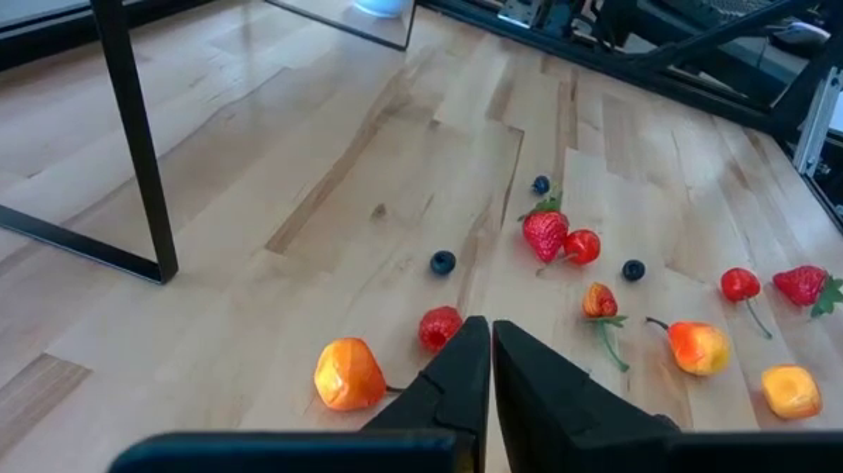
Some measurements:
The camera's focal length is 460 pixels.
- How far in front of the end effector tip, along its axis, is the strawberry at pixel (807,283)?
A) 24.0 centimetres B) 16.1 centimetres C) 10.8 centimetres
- A
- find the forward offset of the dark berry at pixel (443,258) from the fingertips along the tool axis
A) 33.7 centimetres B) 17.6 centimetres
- B
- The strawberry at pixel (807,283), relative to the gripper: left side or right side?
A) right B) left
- A
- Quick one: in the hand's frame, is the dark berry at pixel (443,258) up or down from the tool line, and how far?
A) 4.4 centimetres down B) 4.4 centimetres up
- A
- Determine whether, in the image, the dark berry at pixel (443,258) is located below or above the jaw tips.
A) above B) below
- A
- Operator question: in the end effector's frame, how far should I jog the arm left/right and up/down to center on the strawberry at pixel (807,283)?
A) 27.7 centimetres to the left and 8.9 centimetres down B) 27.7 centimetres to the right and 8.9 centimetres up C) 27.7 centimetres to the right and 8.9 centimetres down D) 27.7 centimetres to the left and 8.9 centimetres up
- C
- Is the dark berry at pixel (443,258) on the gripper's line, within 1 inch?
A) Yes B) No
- B
